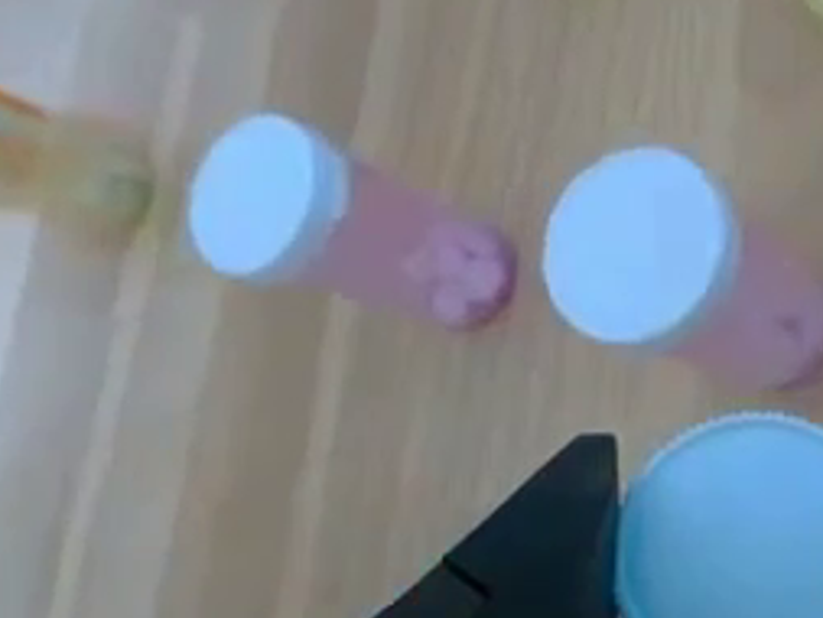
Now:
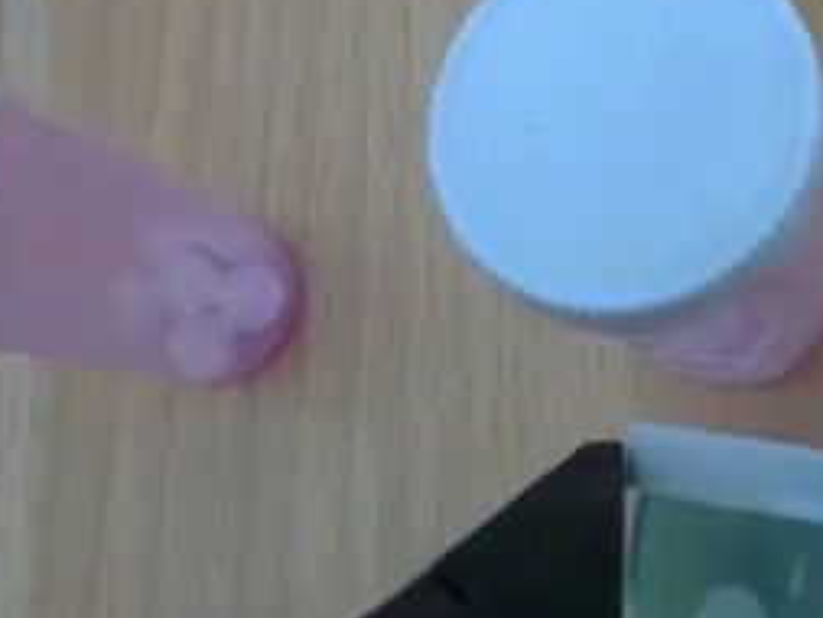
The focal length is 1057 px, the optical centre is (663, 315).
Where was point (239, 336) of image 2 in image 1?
[470, 303]
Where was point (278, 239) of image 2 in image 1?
[504, 242]
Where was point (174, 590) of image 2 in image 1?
[415, 449]
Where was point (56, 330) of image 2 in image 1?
[370, 287]
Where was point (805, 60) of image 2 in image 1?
[722, 230]
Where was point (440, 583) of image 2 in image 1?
on the gripper
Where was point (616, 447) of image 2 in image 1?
on the gripper
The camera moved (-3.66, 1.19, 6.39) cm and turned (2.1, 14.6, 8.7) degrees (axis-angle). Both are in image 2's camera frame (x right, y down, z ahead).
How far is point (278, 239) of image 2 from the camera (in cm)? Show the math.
Same point in image 1: (504, 242)
Lens distortion: small
Corrected for the turn = (504, 242) rotated by (-2.1, -14.6, -8.7) degrees = (205, 325)
Disparity in y = 325 - 239 = 86 px
Pixels from centre = 325 - 315 = 10 px
Depth = (focal length * move down - pixels from centre * move ahead) / disparity = (1057 * 1.19 - 10 * 6.39) / 86 = (1257.83 - 63.9) / 86 = 1193.93 / 86 = 13.9 cm
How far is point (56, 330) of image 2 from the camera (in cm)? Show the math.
Same point in image 1: (370, 287)
Lens distortion: small
Corrected for the turn = (370, 287) rotated by (-2.1, -14.6, -8.7) degrees = (53, 397)
Disparity in y = 397 - 330 = 67 px
Pixels from centre = 397 - 315 = 82 px
Depth = (focal length * move down - pixels from centre * move ahead) / disparity = (1057 * 1.19 - 82 * 6.39) / 67 = (1257.83 - 523.98) / 67 = 733.85 / 67 = 11.0 cm
